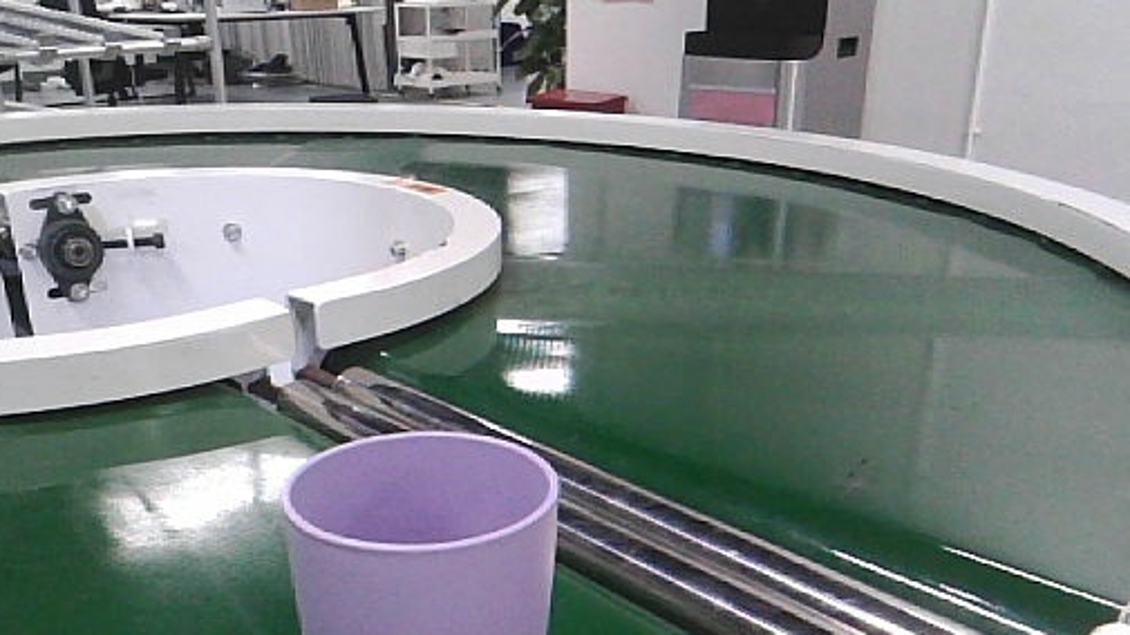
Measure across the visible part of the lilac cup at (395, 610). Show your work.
True span ≈ 7.0 cm
Opposite edges: (299, 627), (551, 585)
Span in pixels = √((551 - 299)² + (627 - 585)²) = 255 px
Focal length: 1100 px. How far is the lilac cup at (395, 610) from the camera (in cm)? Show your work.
Distance from the camera = focal length · true span / span in pixels = 1100 · 7.0 / 255 = 30.2 cm
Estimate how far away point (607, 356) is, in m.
0.72
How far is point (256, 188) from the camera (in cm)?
111.0
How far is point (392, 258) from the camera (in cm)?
106.5
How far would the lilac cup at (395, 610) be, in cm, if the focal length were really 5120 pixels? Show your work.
Distance from the camera = focal length · true span / span in pixels = 5120 · 7.0 / 255 = 140.5 cm
